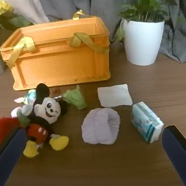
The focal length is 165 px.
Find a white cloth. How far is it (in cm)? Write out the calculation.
Position in the image: (114, 95)
Edge pixels: (98, 98), (129, 94)
Size in pixels = √((129 - 98)² + (98 - 94)²) = 31 px
True size ≈ 8.0 cm
Distance from the camera = focal length · true size / size in pixels = 165 · 8.0 / 31 = 42.6 cm
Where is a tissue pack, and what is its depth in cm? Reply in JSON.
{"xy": [146, 125], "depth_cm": 28.6}
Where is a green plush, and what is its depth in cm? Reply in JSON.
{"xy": [77, 98], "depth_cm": 36.2}
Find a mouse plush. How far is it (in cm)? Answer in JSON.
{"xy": [45, 116], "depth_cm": 31.9}
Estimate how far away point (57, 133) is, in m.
0.331
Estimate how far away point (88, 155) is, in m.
0.285
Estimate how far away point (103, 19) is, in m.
0.579
